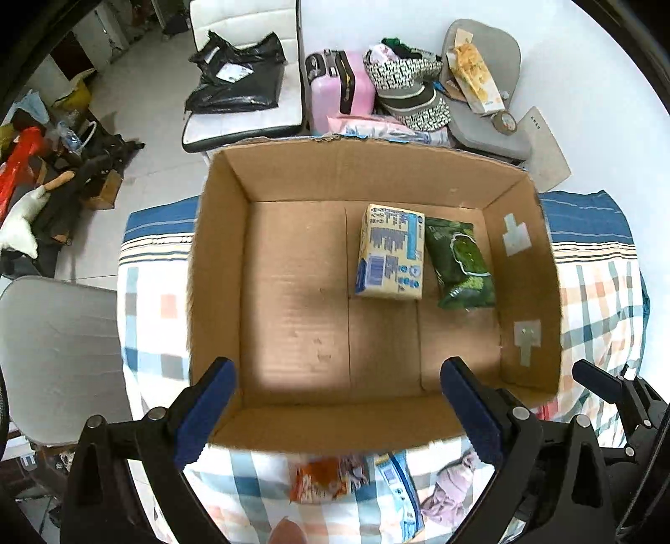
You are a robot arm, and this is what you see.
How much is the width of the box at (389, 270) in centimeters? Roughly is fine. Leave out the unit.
6
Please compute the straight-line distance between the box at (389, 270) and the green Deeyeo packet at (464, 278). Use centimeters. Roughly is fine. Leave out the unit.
7
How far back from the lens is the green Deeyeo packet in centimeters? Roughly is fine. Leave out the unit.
23
